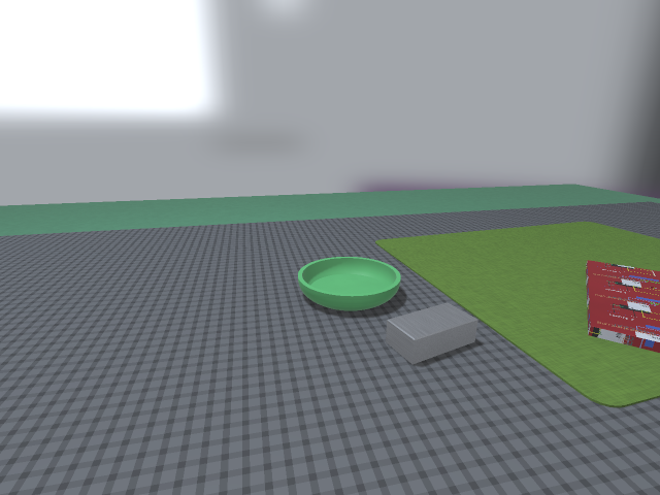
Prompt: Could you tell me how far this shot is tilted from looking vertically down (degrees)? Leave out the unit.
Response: 72

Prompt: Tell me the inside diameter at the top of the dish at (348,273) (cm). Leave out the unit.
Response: 9.8

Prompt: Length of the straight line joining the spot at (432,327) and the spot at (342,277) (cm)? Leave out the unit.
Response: 15.4

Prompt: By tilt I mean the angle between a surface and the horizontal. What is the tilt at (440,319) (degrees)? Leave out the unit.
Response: 0

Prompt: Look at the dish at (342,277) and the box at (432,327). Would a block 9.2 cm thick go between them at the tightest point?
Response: no

